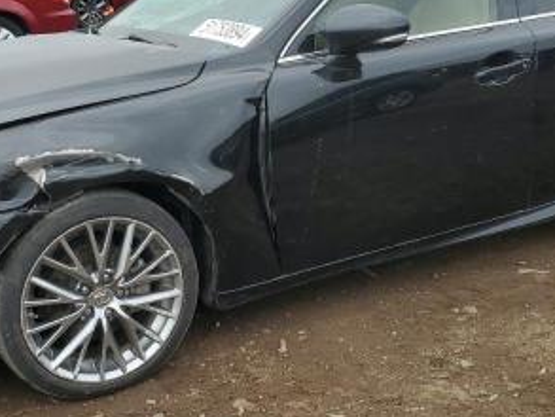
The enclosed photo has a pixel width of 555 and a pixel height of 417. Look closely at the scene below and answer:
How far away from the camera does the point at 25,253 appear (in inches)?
115

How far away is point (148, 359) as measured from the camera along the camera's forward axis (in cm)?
322

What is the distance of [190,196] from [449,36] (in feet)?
4.14

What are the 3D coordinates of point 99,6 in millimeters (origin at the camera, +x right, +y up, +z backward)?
(-2563, 2903, -13449)

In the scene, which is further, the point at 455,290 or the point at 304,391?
the point at 455,290

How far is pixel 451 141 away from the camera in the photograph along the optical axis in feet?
12.0

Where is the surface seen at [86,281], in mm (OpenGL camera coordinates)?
(-626, -238, -3069)

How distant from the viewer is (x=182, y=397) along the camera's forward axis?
3.15 meters

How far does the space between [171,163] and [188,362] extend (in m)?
0.75

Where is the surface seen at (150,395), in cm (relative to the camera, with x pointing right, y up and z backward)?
(-43, -63, -316)

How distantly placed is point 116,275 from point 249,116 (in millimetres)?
713

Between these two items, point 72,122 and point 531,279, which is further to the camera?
point 531,279

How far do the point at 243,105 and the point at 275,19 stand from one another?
402 millimetres

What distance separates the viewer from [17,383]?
3.27 m

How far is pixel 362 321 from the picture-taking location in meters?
3.67

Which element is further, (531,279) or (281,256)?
(531,279)

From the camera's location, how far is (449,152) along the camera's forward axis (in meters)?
3.67

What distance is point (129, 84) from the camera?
3.22m

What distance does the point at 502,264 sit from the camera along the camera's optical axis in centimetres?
420

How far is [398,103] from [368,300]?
0.85m

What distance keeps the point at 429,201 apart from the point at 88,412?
1.53m
